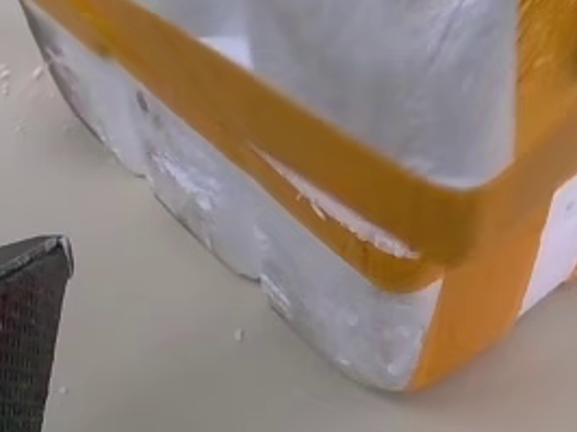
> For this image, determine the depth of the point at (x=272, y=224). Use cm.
The point at (x=272, y=224) appears at a camera distance of 28.0 cm.
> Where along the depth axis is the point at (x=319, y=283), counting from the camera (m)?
In this image, the depth of the point at (x=319, y=283) is roughly 0.278 m.
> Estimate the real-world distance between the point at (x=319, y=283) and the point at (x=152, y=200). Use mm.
The Euclidean distance from the point at (x=319, y=283) to the point at (x=152, y=200) measures 132 mm.
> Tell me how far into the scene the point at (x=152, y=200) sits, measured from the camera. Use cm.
In this image, the depth of the point at (x=152, y=200) is roughly 38.5 cm.
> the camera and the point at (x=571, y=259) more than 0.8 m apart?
no
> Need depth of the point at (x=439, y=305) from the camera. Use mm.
Measured from the camera, the point at (x=439, y=305) is 257 mm away.
